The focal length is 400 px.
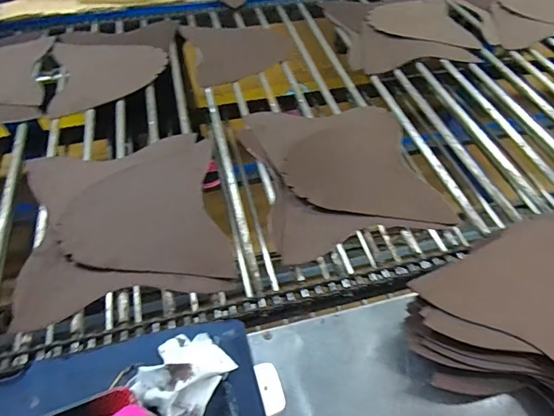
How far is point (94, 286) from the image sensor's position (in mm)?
523

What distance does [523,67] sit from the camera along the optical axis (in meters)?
0.894

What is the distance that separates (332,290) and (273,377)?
0.473 feet

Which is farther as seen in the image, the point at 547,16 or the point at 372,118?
the point at 547,16

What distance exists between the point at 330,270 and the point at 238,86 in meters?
0.447

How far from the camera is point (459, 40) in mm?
948

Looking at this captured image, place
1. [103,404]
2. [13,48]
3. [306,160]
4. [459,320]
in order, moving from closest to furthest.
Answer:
1. [103,404]
2. [459,320]
3. [306,160]
4. [13,48]

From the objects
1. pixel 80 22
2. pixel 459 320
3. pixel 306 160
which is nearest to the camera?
pixel 459 320

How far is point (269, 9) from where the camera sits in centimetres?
103.2

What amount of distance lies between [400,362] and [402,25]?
81.1 cm

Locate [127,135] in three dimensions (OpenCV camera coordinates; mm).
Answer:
(-270, -130, 731)

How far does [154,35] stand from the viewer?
952mm

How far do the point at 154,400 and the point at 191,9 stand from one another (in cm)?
93.2

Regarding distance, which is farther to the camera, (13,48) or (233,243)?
(13,48)

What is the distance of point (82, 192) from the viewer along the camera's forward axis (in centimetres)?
62.6

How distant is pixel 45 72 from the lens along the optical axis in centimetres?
86.9

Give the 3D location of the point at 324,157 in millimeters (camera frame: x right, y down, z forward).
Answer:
(80, -86, 682)

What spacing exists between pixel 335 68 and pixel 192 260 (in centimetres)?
53.6

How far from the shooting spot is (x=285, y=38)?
948mm

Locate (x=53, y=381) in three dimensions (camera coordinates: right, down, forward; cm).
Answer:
(-23.7, 18.3, 42.8)

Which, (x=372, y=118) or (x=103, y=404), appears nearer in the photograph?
(x=103, y=404)

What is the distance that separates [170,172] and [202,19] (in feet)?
1.769

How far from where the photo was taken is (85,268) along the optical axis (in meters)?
0.538
